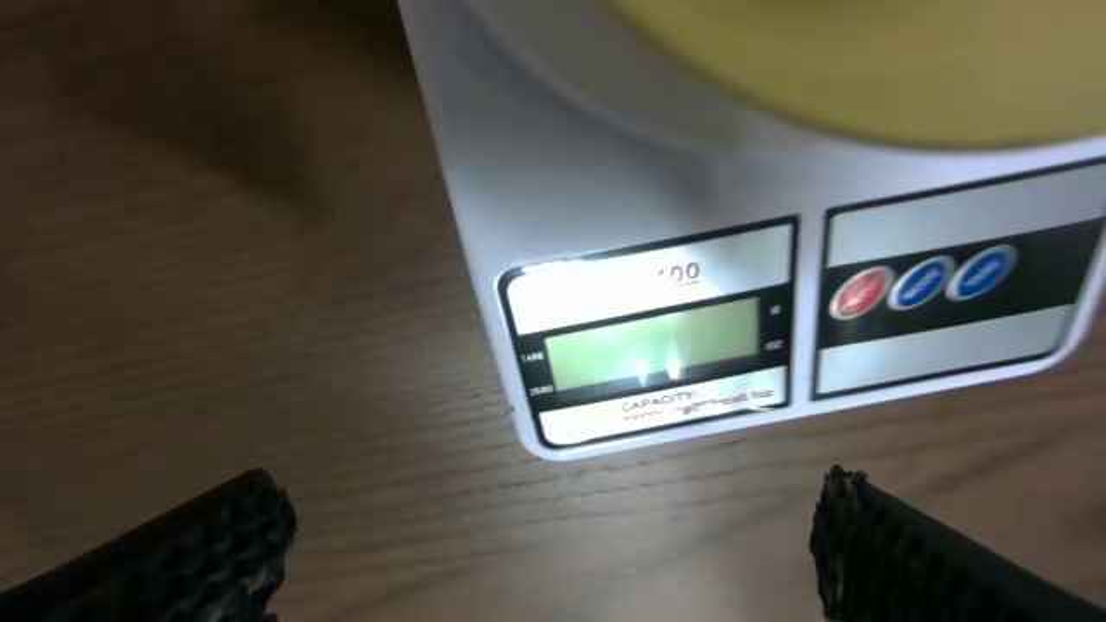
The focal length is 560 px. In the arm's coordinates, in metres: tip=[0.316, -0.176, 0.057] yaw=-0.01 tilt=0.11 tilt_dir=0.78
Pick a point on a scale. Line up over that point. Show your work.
Scale: at (747, 270)
Where the gripper would land: (537, 377)
Offset right in the picture ~ 0.049 m
Offset up in the picture ~ 0.028 m
Picture right, in the arm's axes = (cos(yaw), sin(yaw)) = (cos(-0.01), sin(-0.01)) = (1.000, -0.010)
Picture up, in the arm's axes = (-sin(yaw), cos(yaw)) = (0.010, 1.000)
Move = offset right * picture right + offset up * picture up = 0.049 * (1.000, -0.010) + 0.028 * (0.010, 1.000) = (0.049, 0.028) m
Goal = tip + move = (0.316, -0.176) + (0.049, 0.028) = (0.365, -0.148) m
Length of the move = sqrt(0.049**2 + 0.028**2) = 0.056 m
Lined up before the move (within 0.02 m)? 0.056 >= 0.02, so no
